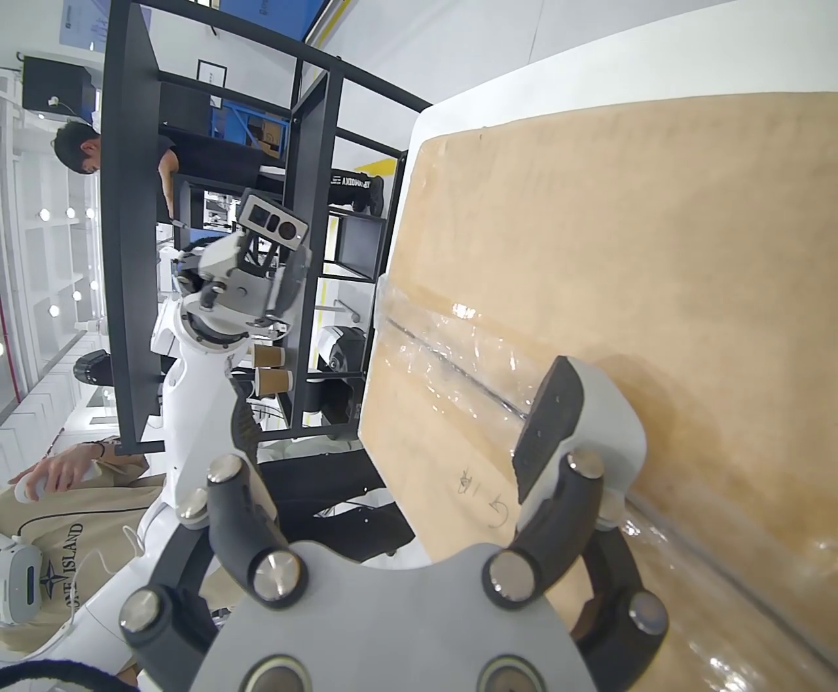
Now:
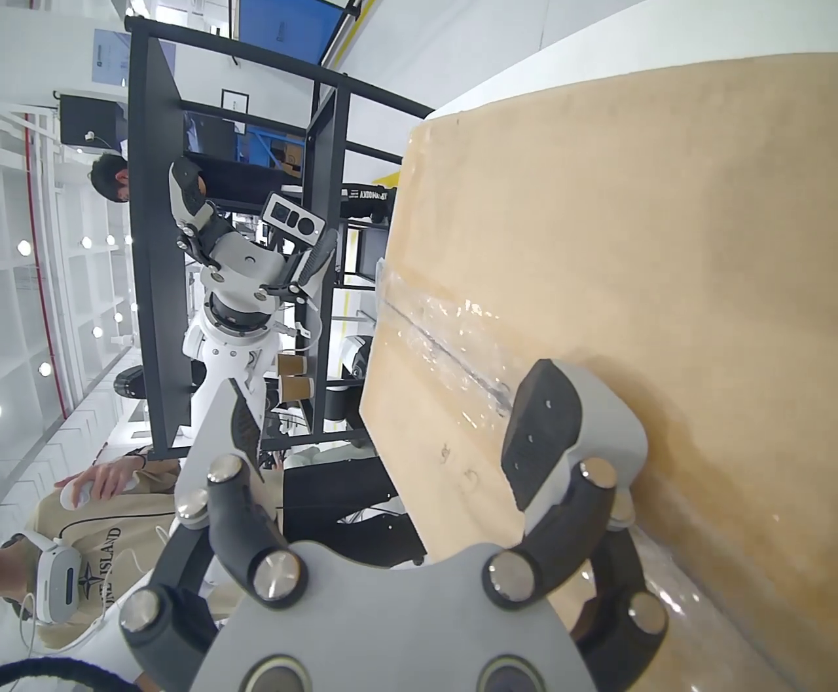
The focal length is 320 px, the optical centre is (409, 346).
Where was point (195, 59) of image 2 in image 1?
[169, 26]
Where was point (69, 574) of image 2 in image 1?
[29, 573]
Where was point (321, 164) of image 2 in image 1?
[307, 150]
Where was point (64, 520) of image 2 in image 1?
[22, 516]
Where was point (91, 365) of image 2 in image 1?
[46, 346]
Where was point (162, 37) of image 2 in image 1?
[143, 3]
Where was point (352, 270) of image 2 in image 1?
[331, 258]
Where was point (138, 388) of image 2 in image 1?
[101, 375]
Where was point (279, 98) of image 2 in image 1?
[258, 73]
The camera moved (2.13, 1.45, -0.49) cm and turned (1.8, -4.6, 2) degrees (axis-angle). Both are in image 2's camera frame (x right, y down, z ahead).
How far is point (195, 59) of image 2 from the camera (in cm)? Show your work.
Match in image 1: (169, 26)
Lens distortion: too large to triangulate
Depth ≈ 257.1 cm
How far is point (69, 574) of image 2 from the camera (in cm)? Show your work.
Match in image 1: (29, 573)
Lens distortion: too large to triangulate
Depth ≈ 62.5 cm
